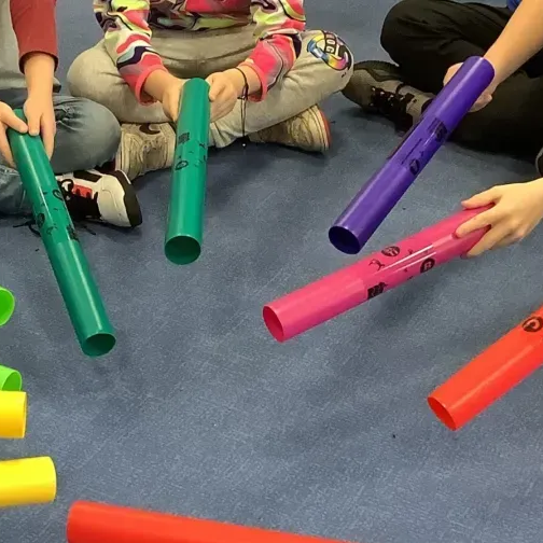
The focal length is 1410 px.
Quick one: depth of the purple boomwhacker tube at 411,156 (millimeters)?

The purple boomwhacker tube at 411,156 sits about 1713 mm away.

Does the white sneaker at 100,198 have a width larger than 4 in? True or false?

False

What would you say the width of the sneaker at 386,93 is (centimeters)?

I'd say 8.1 cm.

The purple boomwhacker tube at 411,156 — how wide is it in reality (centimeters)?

I'd say 4.0 cm.

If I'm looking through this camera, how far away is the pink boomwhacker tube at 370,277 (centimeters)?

155.3 cm.

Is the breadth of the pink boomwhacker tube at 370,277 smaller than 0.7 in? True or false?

False

